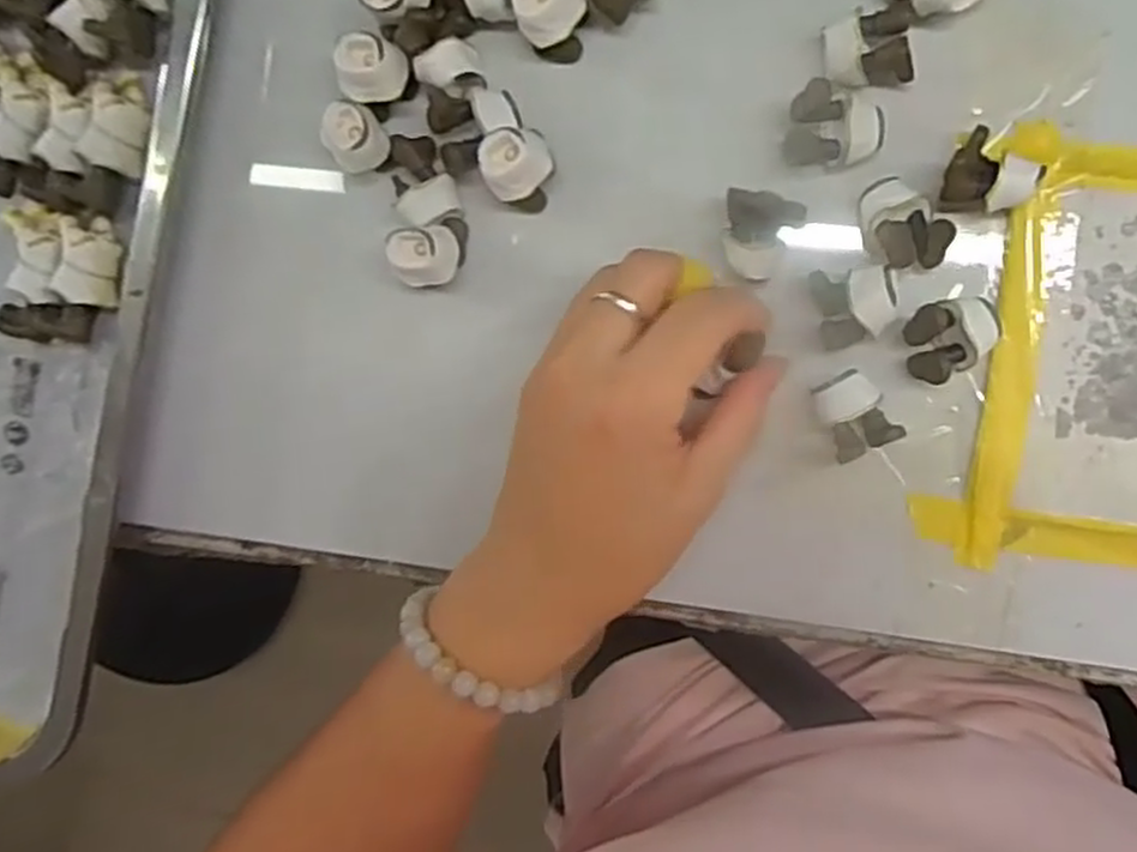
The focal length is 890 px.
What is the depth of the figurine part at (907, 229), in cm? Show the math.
Edges: (859, 199), (944, 260)
Physical size ≈ 3.4 cm
Apparent size = √((944 - 859)² + (260 - 199)²) = 105 px
Depth = focal length × physical size / apparent size = 890 × 3.4 / 105 = 28.8 cm
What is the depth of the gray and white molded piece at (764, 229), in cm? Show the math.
Edges: (762, 190), (762, 283)
Physical size ≈ 3.0 cm
Apparent size = 283 - 190 = 93 px
Depth = focal length × physical size / apparent size = 890 × 3.0 / 93 = 28.7 cm
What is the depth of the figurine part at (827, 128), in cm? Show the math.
Edges: (783, 137), (885, 137)
Physical size ≈ 3.2 cm
Apparent size = 885 - 783 = 102 px
Depth = focal length × physical size / apparent size = 890 × 3.2 / 102 = 27.9 cm
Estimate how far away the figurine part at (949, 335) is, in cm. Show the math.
Edges: (900, 333), (999, 333)
Physical size ≈ 3.2 cm
Apparent size = 999 - 900 = 99 px
Depth = focal length × physical size / apparent size = 890 × 3.2 / 99 = 28.8 cm
